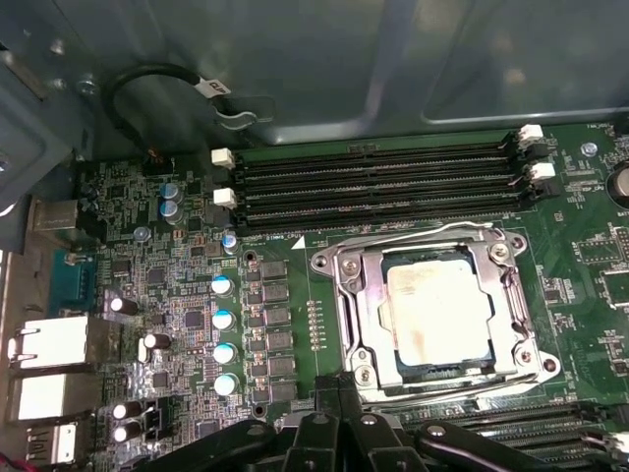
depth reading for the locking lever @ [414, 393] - 16.2 centimetres
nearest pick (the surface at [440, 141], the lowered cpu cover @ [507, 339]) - The lowered cpu cover @ [507, 339]
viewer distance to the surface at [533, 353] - 16.5 centimetres
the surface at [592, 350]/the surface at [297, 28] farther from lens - The surface at [592, 350]
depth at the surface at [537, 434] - 15.8 centimetres
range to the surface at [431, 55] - 15.2 centimetres
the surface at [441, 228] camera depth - 18.3 centimetres
